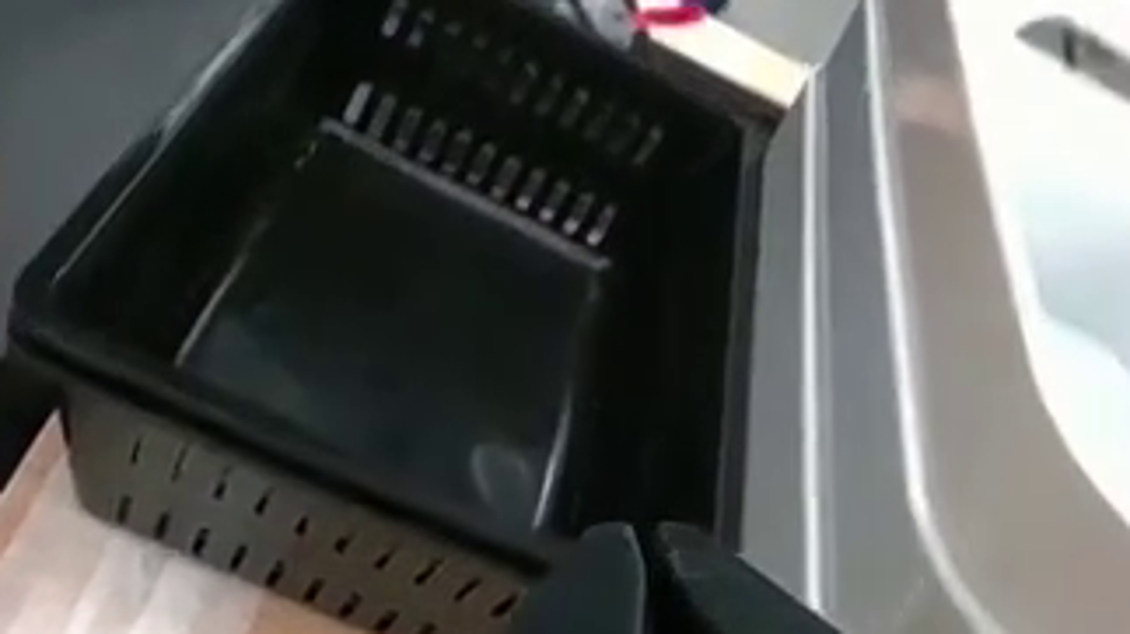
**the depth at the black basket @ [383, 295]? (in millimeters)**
267

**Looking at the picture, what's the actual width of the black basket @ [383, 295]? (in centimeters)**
12

